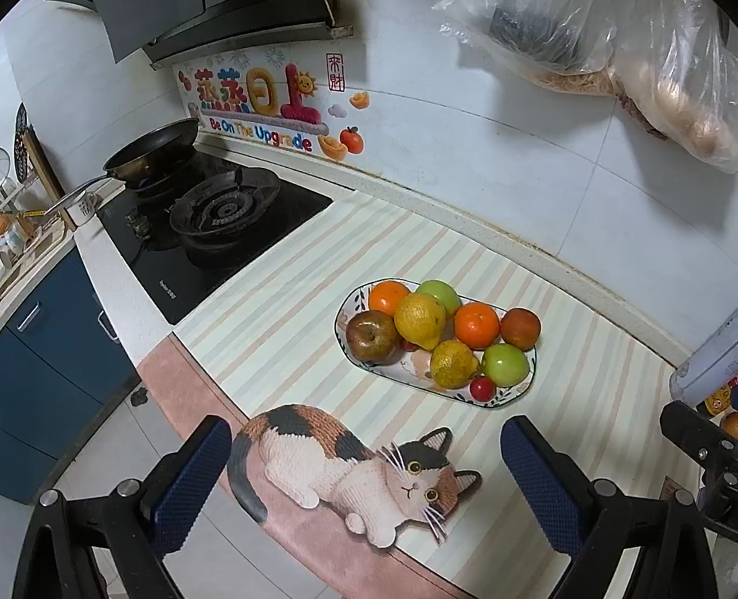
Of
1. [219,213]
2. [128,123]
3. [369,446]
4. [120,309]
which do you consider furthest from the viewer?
[128,123]

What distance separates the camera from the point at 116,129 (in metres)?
0.753

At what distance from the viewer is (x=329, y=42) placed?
46.4 cm

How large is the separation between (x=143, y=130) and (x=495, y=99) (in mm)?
1112

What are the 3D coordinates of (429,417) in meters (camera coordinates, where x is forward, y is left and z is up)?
(0.381, -0.075, -0.144)

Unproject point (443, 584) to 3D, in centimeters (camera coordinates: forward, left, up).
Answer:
(25.0, -8.3, -30.4)

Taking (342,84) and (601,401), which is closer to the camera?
(601,401)

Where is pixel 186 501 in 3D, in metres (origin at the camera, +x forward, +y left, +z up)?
(0.070, 0.052, -0.057)

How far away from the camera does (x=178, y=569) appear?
0.736 m

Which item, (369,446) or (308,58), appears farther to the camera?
(308,58)

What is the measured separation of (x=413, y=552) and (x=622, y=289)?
0.495 m

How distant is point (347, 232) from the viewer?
598 millimetres

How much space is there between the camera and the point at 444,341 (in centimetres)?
38.7

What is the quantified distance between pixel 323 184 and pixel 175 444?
44.20 inches

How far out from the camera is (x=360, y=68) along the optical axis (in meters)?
0.477

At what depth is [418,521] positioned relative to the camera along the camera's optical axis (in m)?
0.300

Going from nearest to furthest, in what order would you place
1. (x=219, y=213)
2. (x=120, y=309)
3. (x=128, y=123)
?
1. (x=120, y=309)
2. (x=219, y=213)
3. (x=128, y=123)

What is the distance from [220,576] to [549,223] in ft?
4.477

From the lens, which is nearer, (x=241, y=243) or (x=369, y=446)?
(x=369, y=446)

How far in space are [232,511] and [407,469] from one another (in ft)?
3.110

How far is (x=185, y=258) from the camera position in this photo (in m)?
0.574

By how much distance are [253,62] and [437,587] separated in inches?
39.38

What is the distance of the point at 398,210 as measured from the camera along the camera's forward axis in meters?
0.639
